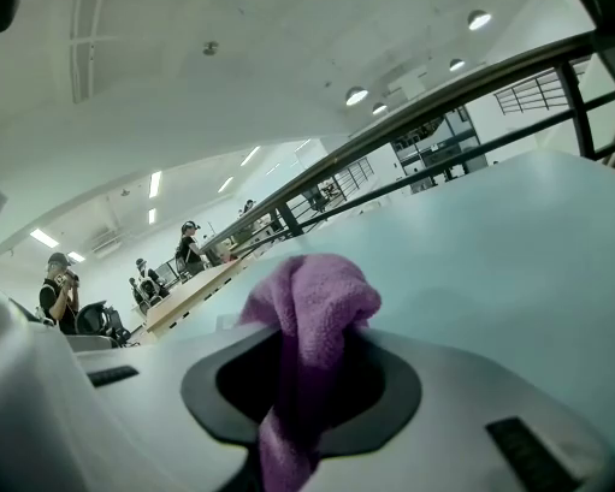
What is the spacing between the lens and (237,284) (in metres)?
0.714

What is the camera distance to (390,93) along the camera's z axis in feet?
13.204

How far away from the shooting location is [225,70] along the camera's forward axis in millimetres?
2006

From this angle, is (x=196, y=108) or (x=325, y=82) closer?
(x=196, y=108)

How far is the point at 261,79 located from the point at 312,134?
1785mm

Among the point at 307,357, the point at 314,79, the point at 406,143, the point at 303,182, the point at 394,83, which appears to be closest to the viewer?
the point at 307,357

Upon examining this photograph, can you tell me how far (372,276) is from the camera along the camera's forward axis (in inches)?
12.09

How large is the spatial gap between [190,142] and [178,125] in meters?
0.294

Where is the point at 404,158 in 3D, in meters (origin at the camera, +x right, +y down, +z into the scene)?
(3.845, -3.365, 6.114)

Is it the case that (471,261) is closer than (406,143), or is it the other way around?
(471,261)

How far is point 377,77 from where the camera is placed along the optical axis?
3.621 m

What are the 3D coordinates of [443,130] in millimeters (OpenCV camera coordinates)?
(4992, -4063, 4903)

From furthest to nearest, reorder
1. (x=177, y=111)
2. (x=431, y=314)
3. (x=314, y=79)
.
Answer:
(x=314, y=79) → (x=177, y=111) → (x=431, y=314)

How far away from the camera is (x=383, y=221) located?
0.502 m

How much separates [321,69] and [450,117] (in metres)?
5.152

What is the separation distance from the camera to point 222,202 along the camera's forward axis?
5.860 meters

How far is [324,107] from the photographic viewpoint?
13.638 ft

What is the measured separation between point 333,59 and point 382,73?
194.8 cm

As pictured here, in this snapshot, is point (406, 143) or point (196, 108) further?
point (406, 143)

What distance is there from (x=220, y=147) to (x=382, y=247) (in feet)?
9.301

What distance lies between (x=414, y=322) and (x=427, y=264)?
4.34 inches

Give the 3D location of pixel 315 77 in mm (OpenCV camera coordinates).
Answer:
(203, -3660, 3004)

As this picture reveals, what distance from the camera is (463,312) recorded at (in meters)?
0.151
